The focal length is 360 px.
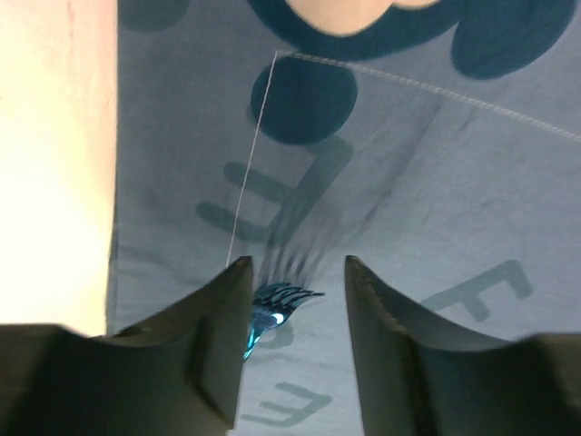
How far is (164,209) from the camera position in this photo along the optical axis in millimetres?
142

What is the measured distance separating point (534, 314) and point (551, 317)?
11 mm

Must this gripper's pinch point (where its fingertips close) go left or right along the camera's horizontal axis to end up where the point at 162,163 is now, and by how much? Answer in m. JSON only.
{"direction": "left", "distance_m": 0.050}

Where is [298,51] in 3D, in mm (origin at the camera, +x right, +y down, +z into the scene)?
(1, -51, 108)

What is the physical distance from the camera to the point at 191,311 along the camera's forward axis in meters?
0.087

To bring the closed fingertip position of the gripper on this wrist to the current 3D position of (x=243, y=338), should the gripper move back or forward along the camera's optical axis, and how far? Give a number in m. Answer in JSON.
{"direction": "back", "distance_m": 0.022}

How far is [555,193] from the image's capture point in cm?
14.2

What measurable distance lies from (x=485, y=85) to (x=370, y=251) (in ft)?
0.255

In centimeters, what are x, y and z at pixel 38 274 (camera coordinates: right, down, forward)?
(-11.8, 2.6, 16.1)

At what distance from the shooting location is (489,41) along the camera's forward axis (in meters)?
0.108

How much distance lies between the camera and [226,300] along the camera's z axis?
0.323ft

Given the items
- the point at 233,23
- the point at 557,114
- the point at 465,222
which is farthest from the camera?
the point at 465,222

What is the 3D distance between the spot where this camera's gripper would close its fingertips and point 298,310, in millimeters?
42

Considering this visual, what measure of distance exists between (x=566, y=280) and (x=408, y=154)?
0.114m

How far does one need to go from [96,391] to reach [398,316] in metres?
0.063

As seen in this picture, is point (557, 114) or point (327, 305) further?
point (327, 305)

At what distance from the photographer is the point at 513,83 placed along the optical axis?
0.116 metres

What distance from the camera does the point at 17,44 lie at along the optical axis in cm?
10.6

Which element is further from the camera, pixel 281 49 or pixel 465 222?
pixel 465 222

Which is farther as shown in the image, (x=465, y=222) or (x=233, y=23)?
(x=465, y=222)

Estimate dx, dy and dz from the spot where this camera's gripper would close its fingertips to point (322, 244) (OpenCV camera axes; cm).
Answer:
(1.1, -0.8, 0.6)

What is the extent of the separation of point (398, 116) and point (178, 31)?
7.5 cm

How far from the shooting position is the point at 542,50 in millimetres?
111

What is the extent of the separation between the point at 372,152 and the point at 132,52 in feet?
0.280

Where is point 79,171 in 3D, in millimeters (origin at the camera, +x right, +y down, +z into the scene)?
(-81, -18, 131)

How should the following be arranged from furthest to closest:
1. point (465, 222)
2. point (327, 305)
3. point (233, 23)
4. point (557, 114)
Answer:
1. point (327, 305)
2. point (465, 222)
3. point (557, 114)
4. point (233, 23)

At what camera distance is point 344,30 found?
0.104 meters
